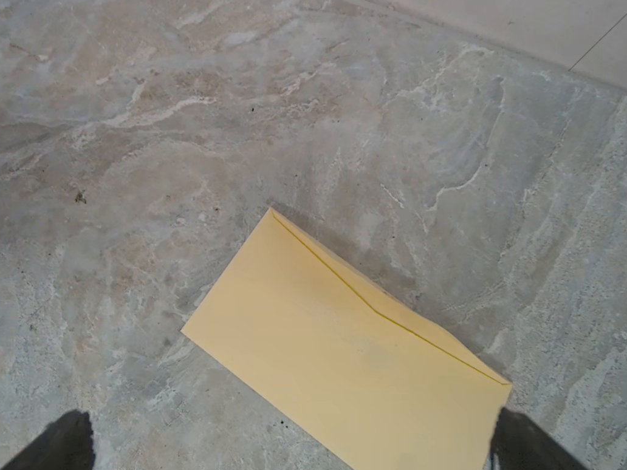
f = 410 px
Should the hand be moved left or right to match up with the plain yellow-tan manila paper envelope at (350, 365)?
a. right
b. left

a

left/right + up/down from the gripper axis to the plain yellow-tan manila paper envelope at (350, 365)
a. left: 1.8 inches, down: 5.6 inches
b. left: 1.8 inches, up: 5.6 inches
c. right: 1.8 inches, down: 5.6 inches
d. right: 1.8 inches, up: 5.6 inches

c

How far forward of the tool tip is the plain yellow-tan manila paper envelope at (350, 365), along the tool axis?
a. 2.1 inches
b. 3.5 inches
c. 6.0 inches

c

